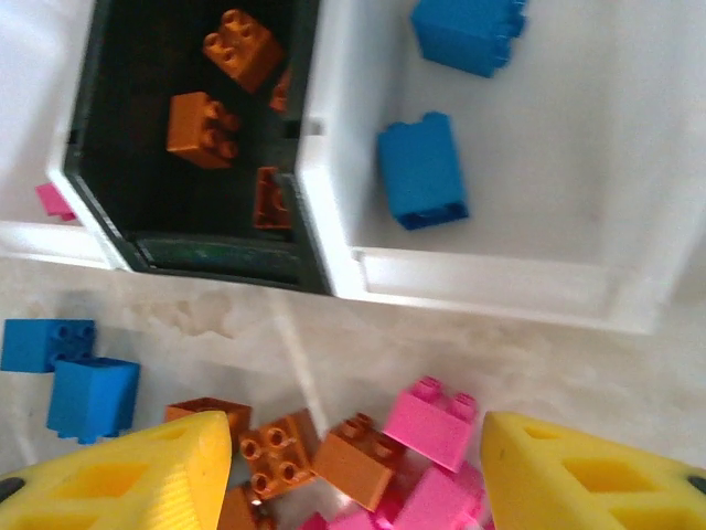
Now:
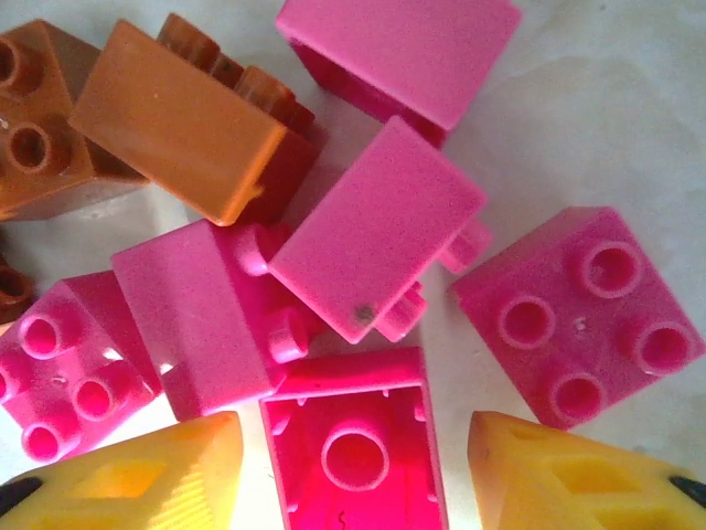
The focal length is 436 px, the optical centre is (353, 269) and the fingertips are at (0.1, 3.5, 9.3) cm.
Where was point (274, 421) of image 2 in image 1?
out of view
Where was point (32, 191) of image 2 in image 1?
[288, 489]
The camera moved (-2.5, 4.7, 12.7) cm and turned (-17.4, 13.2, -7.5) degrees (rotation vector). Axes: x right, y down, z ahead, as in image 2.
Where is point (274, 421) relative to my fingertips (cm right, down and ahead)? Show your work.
Same point in image 1: out of view, so can't triangulate
Depth by eye ≈ 8.2 cm
Right of the camera = (x - centre x) × depth / focal length = (274 - 353) × 8.2 / 436 = -1.5 cm
Down from the camera = (y - centre y) × depth / focal length = (421 - 269) × 8.2 / 436 = 2.9 cm
From the fingertips = (right, down, depth) - fingertips = (-1.5, 2.9, 8.2) - (0.1, 3.5, 9.3) = (-1.6, -0.6, -1.1) cm
Between the fingers? maybe
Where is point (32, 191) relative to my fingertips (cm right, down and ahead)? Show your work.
Same point in image 1: (288, 489)
Lens distortion: small
With the camera's turn undone = (288, 489) rotated by (17.4, -13.2, 7.5) degrees = (172, 334)
Disparity in y = 334 - 191 = 143 px
Pixels from centre = 334 - 269 = 65 px
Depth = (focal length × move down - pixels from centre × move ahead) / disparity = (436 × 4.7 - 65 × 12.7) / 143 = (2049.2 - 825.5) / 143 = 1223.7 / 143 = 8.6 cm
Right of the camera = (x - centre x) × depth / focal length = (32 - 353) × 8.6 / 436 = -6.3 cm
Down from the camera = (y - centre y) × depth / focal length = (191 - 269) × 8.6 / 436 = -1.5 cm
From the fingertips = (right, down, depth) - fingertips = (-6.3, -1.5, 8.6) - (0.1, 3.5, 9.3) = (-6.4, -5.0, -0.7) cm
Between the fingers? no
